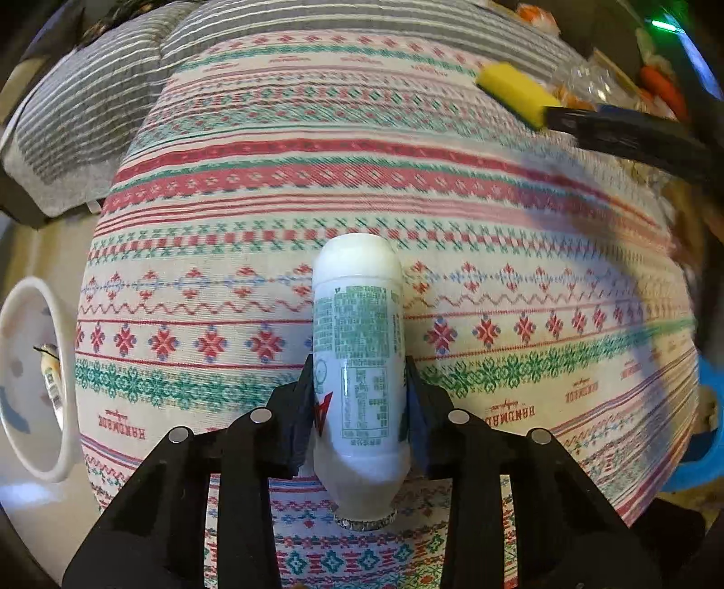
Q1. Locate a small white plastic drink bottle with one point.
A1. 358,345

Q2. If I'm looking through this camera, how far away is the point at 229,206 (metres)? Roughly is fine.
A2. around 0.14 metres

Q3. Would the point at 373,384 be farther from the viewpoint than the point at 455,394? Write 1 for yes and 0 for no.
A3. 0

